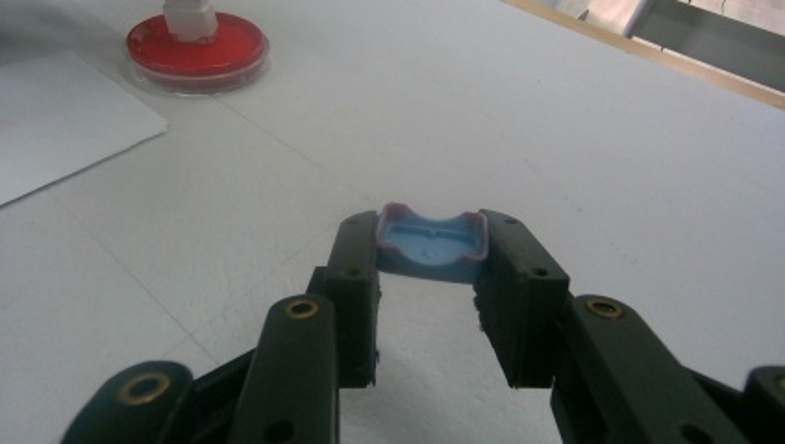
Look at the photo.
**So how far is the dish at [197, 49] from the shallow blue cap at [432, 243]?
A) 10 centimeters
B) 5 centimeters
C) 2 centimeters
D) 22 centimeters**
D) 22 centimeters

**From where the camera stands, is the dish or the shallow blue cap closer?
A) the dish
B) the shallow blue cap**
B) the shallow blue cap

